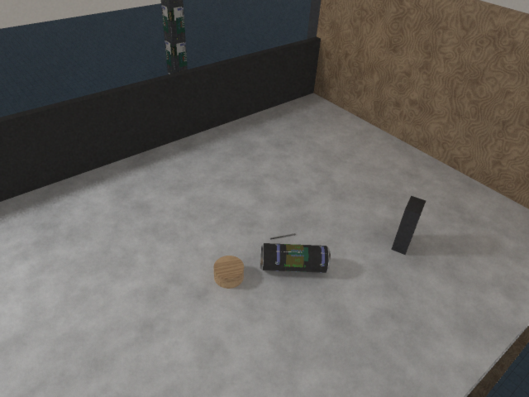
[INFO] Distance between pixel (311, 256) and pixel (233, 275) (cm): 15.2
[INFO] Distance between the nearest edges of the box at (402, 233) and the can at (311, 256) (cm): 14.9
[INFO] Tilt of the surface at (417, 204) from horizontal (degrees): 0
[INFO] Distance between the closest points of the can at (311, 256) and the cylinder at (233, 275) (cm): 3.2
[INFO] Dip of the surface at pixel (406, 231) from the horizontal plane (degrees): 90
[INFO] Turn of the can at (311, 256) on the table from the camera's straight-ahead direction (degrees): 88
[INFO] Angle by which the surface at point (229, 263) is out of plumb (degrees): 90
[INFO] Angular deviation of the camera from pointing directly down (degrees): 51
